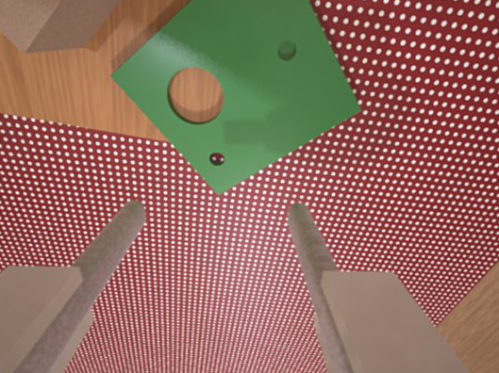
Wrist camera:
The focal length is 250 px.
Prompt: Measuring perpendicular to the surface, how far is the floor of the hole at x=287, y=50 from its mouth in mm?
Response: 4 mm

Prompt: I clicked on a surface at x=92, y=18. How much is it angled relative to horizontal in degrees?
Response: 90°

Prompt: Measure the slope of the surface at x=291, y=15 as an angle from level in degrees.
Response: 0°

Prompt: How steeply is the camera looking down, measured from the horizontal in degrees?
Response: 57°

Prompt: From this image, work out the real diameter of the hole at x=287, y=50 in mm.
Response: 15 mm

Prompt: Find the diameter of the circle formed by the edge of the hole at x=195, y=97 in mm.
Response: 52 mm

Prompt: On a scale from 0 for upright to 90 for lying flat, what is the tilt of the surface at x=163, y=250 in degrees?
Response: 90°

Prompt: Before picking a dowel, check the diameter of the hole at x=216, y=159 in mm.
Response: 16 mm

